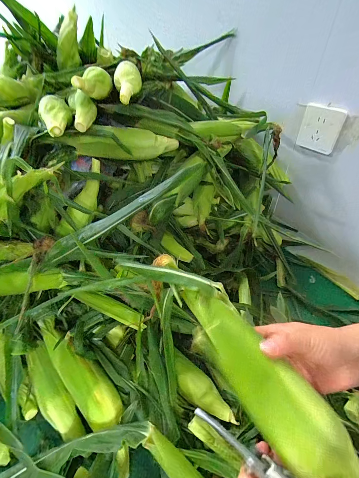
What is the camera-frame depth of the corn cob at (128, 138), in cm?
49.4
